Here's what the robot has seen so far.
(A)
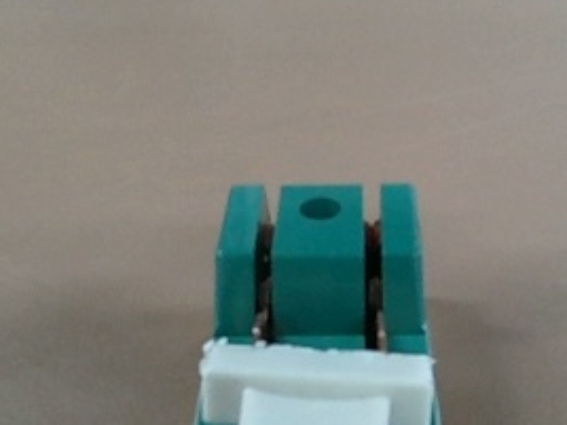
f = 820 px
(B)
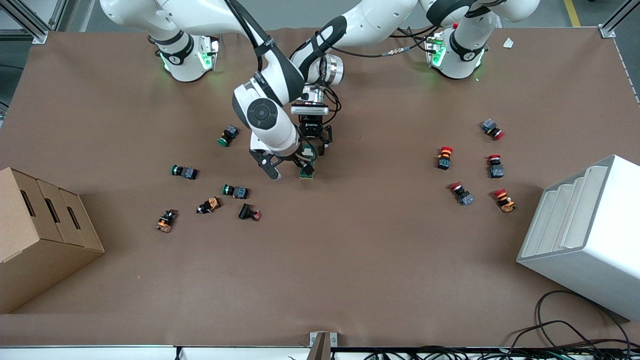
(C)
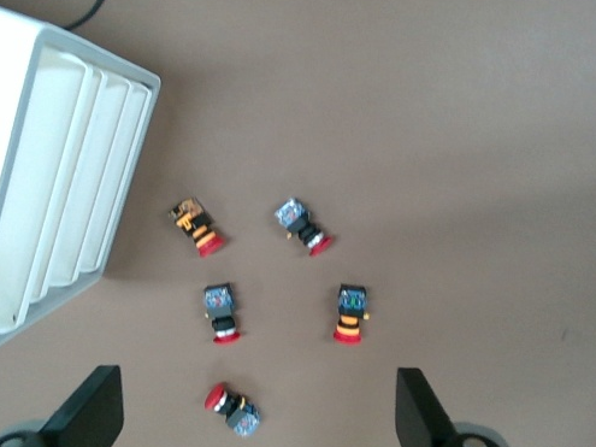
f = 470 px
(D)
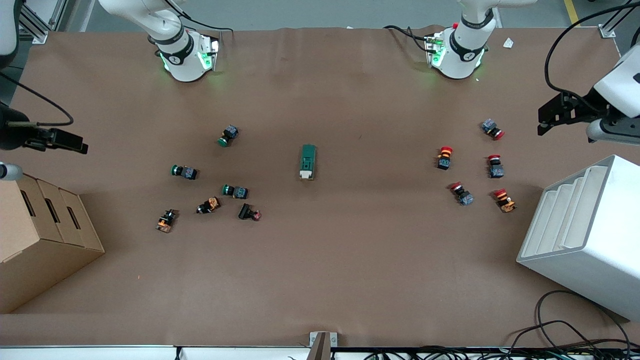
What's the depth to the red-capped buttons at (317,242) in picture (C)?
~61.4 centimetres
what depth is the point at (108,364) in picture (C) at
~67.7 centimetres
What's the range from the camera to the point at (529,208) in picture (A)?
~25.6 centimetres
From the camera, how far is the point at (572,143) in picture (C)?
~61.9 centimetres
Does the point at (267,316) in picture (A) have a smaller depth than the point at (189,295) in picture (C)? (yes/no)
yes
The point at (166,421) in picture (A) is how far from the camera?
~18.8 centimetres
